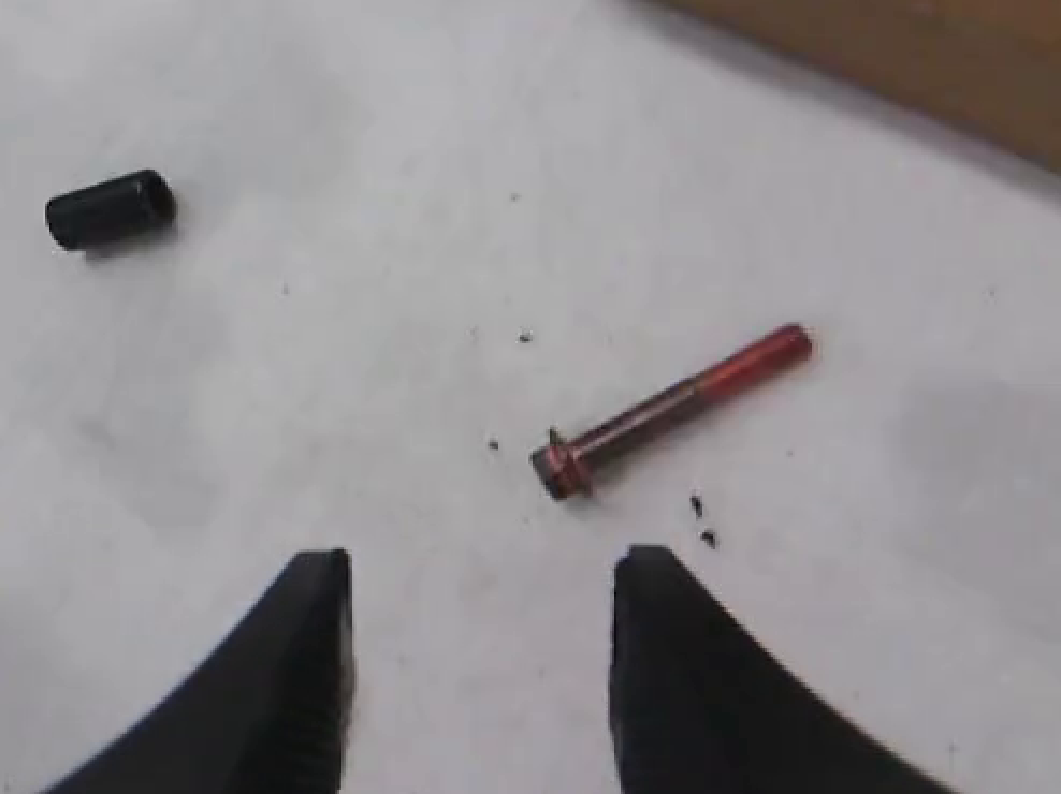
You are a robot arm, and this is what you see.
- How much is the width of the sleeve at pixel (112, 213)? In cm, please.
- 2 cm
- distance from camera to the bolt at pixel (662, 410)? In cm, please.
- 26 cm
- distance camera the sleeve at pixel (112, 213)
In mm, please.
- 314 mm
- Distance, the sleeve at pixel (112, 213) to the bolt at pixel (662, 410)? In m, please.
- 0.17 m
